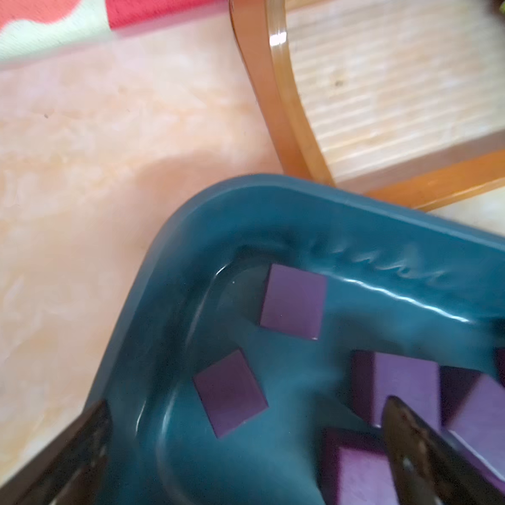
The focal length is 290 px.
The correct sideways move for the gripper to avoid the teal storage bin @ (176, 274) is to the right.
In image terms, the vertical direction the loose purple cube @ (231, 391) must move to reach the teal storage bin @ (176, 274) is up.
